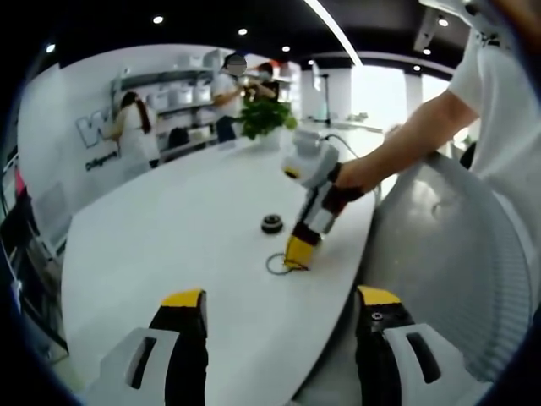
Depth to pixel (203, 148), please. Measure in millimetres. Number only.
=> 2723
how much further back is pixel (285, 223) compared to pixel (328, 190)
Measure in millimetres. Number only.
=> 131
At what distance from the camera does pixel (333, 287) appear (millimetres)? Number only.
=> 228
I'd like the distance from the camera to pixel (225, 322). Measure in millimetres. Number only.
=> 189
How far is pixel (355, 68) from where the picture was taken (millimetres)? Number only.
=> 3701
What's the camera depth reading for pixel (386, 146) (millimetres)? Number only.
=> 223
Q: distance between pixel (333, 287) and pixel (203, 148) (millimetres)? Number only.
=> 3025
